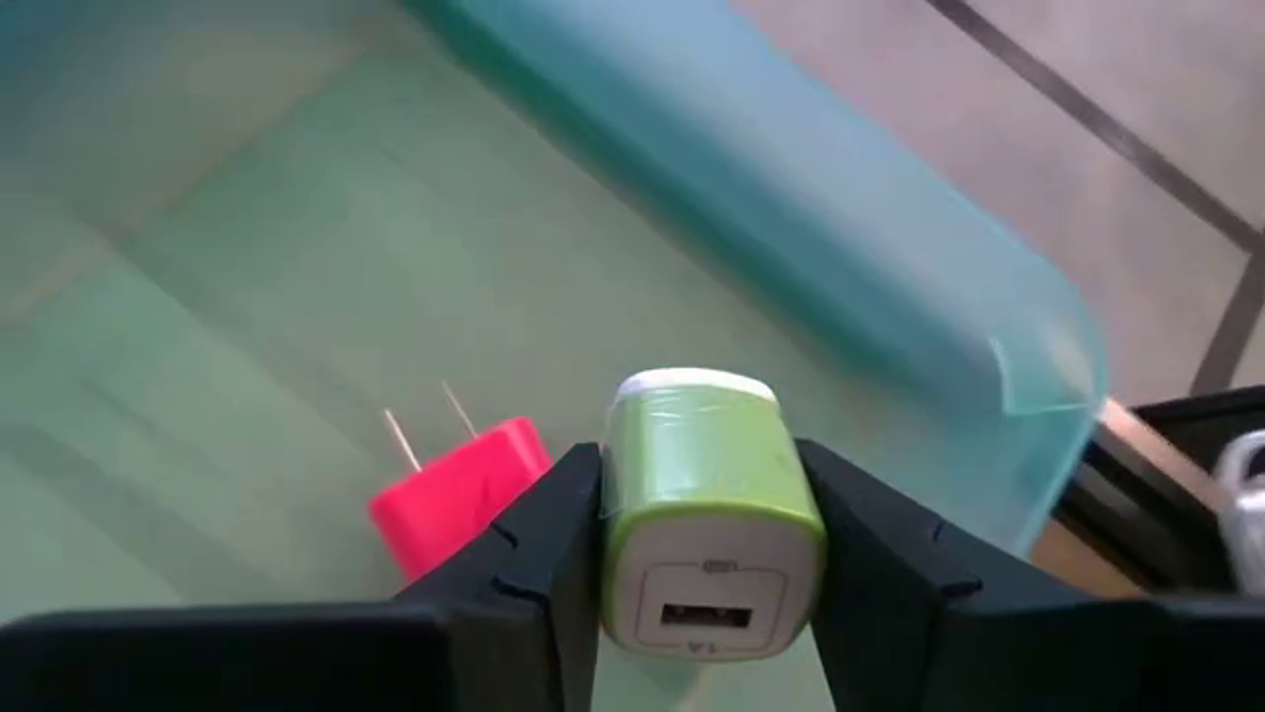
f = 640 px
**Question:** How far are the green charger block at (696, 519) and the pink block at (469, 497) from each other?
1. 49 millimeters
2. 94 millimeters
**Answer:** 1. 49 millimeters

